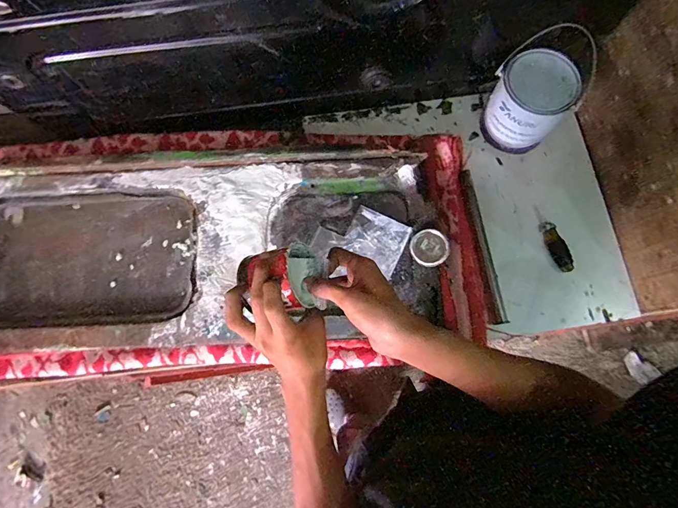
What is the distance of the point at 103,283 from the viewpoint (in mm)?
734

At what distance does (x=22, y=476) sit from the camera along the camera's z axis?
1413mm

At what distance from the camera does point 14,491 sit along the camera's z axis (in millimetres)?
1400

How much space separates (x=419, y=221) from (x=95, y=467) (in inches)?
56.30

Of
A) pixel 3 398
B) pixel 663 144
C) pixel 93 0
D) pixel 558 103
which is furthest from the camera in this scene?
pixel 3 398

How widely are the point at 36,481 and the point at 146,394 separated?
0.541m

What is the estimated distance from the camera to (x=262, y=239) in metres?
0.736

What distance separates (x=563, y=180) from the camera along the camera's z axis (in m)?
0.822

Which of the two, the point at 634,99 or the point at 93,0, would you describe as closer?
the point at 93,0

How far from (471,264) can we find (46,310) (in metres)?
0.832

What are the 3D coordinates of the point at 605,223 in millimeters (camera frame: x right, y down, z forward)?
(576, -65, 786)

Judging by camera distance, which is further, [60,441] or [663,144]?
[60,441]

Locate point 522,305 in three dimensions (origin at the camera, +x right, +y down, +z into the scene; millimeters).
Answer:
(376, 104, 750)

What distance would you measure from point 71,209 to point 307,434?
2.249 feet

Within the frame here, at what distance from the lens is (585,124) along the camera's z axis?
2.666 feet

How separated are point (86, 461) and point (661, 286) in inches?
69.33

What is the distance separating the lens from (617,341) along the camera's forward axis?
4.403 feet

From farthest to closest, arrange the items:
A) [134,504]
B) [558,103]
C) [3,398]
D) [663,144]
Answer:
[3,398] > [134,504] > [558,103] > [663,144]

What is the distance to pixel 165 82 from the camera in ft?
2.385

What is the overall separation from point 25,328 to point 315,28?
2.518ft

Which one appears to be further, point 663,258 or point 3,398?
point 3,398

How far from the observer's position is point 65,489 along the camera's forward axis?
51.33 inches

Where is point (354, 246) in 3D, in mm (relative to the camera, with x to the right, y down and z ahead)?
(32, -15, 724)
